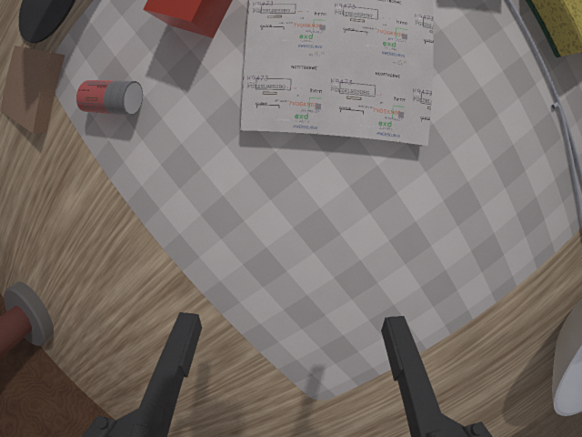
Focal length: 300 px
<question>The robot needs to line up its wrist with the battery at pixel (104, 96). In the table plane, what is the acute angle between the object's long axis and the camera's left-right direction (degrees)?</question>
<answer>11°.</answer>
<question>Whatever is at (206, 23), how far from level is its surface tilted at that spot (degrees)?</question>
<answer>90°.</answer>
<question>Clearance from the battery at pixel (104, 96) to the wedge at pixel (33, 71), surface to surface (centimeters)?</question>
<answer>5.7 cm.</answer>
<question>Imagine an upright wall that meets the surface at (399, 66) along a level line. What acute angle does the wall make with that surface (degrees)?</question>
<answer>90°.</answer>
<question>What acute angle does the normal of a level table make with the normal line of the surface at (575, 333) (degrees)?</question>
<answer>59°.</answer>
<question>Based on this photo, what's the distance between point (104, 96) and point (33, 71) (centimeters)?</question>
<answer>11.9 cm.</answer>
